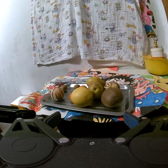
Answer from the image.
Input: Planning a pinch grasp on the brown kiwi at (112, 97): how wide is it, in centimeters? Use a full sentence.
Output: For the brown kiwi at (112, 97), the width is 6.0 centimeters.
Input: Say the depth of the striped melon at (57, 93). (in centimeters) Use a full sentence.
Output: Looking through the camera, the striped melon at (57, 93) is about 31.3 centimeters away.
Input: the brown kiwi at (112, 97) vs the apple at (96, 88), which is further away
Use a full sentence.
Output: Given the brown kiwi at (112, 97) and the apple at (96, 88), the farther one from the lens is the apple.
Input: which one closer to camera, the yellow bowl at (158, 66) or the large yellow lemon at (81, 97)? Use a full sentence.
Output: Between the yellow bowl at (158, 66) and the large yellow lemon at (81, 97), the lens is nearest to the large yellow lemon.
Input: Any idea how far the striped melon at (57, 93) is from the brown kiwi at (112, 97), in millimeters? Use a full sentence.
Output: Going straight from the striped melon at (57, 93) to the brown kiwi at (112, 97) covers 185 millimeters.
